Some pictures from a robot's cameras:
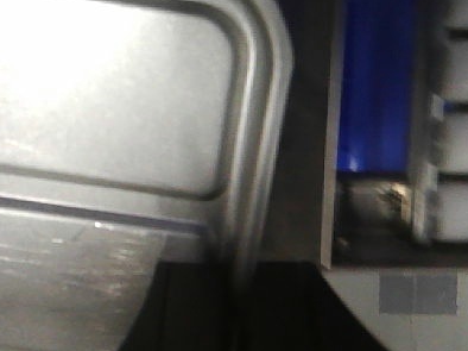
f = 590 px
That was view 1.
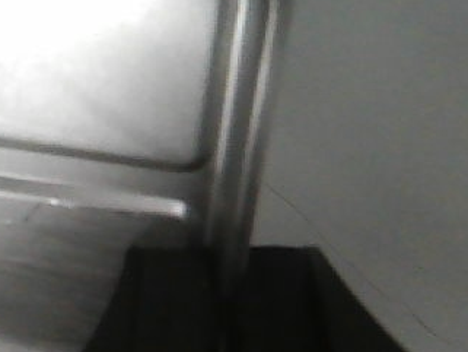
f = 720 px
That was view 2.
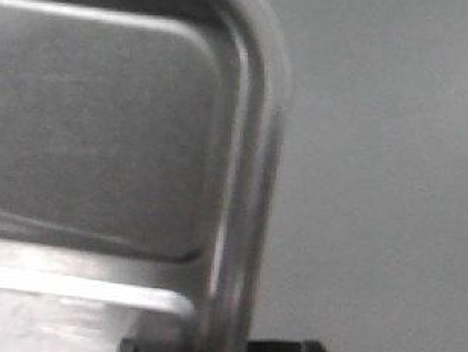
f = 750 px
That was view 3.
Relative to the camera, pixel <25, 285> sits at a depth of 5 inches.
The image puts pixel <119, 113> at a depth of 5 inches.
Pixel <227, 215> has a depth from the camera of 5 inches.
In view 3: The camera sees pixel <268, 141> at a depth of 5 inches.
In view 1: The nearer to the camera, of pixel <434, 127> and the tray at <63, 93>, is the tray at <63, 93>.
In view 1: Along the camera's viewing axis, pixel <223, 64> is 4 inches out.
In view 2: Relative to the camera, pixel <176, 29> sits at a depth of 4 inches.
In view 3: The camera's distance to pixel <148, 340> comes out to 5 inches.
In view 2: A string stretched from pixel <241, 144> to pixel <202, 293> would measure 1 inch.
